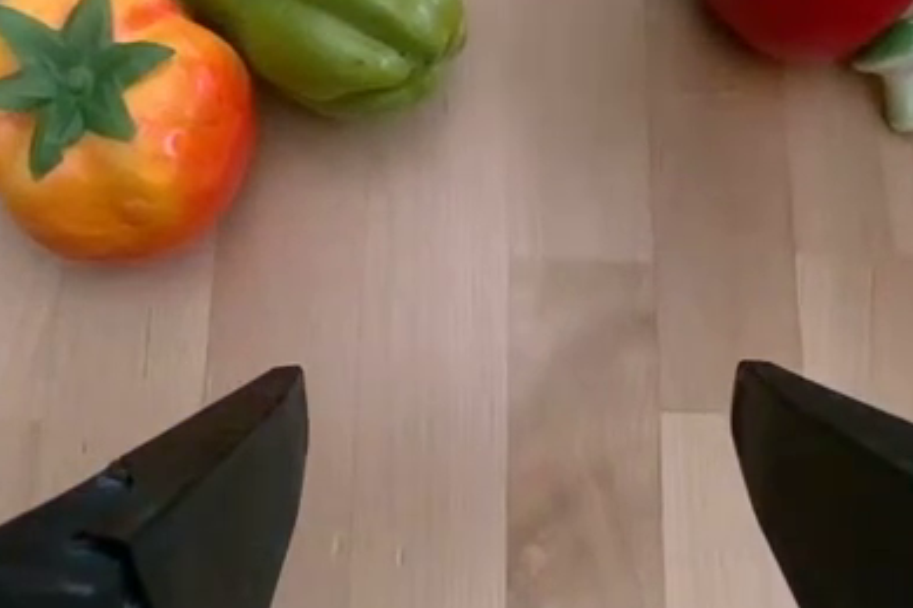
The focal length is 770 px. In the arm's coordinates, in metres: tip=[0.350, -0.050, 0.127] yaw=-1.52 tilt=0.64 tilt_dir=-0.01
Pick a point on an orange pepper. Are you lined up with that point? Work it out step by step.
Orange pepper: pixel (113, 196)
Where the gripper would land if lowered vertically: (452, 461)
Offset right in the image ≈ -0.089 m
Offset up in the image ≈ 0.061 m
Image right, in the arm's axes = (cos(yaw), sin(yaw)) = (cos(-1.52), sin(-1.52)) = (0.051, -0.999)
Image up, in the arm's axes = (-sin(yaw), cos(yaw)) = (0.999, 0.051)
Move = offset right · image right + offset up · image up = -0.089 · (0.051, -0.999) + 0.061 · (0.999, 0.051) = (0.056, 0.092) m
Target = tip + move = (0.350, -0.050) + (0.056, 0.092) = (0.406, 0.042) m
Distance to move = √(0.056² + 0.092²) = 0.108 m
Lined up (within 0.02 m)? 0.108 ≥ 0.02, so no
